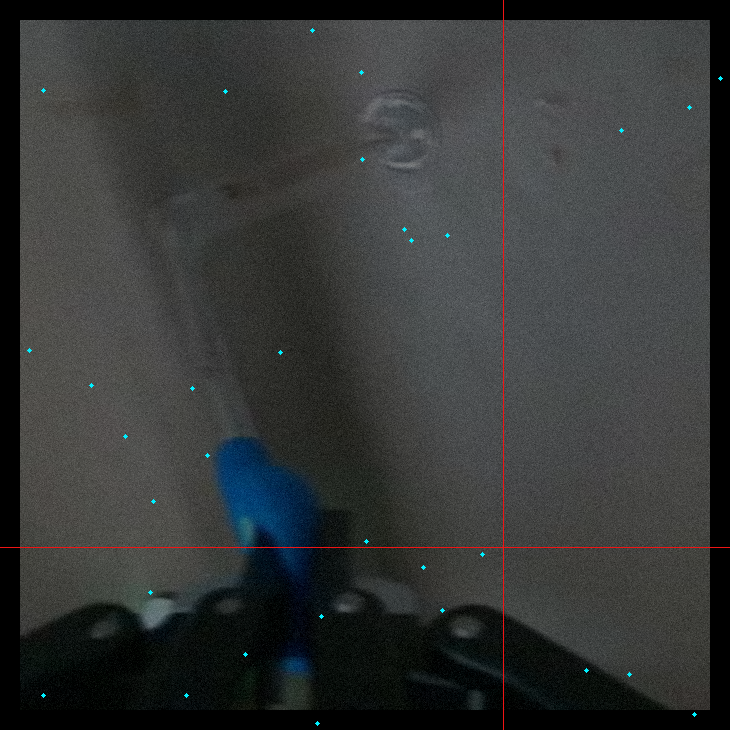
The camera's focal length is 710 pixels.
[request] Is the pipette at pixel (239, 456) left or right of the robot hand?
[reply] Left.
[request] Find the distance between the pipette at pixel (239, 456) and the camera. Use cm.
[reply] About 14.9 cm.
